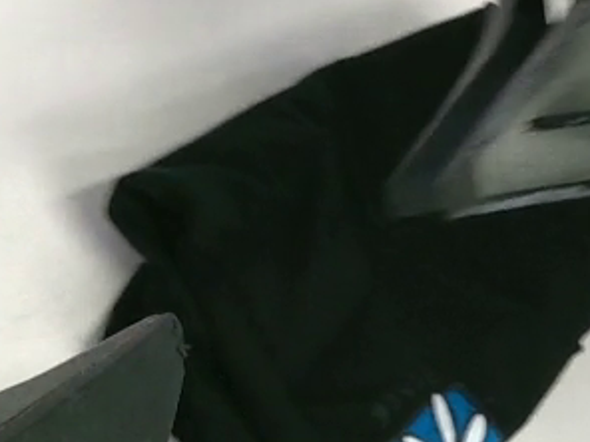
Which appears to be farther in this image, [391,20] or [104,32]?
[391,20]

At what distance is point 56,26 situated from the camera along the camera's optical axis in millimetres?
377

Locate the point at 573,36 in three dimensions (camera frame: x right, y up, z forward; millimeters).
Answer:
(84, 56, 228)

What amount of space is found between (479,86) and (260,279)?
0.447ft

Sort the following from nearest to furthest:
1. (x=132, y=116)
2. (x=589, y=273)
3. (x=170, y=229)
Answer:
(x=170, y=229) → (x=132, y=116) → (x=589, y=273)

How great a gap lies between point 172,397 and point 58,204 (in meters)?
0.227

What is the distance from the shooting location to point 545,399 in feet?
1.491

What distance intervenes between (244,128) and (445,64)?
0.142 metres

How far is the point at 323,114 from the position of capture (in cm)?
41.6

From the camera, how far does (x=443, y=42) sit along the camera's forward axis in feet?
1.529

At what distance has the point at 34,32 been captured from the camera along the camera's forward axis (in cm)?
37.2

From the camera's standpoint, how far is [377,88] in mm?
438

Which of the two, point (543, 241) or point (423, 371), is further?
point (543, 241)

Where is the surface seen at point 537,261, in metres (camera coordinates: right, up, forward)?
(0.138, -0.023, 0.432)

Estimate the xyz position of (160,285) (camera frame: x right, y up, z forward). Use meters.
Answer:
(-0.055, -0.028, 0.343)

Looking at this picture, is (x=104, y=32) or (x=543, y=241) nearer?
(x=104, y=32)

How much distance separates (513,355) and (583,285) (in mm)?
64

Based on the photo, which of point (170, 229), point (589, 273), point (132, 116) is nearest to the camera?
point (170, 229)

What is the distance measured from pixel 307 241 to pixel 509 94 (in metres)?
0.164

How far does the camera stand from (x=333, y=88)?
42.8 centimetres

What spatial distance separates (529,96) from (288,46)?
0.223 metres

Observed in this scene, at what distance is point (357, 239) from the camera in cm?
39.2

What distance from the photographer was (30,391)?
4.30 inches
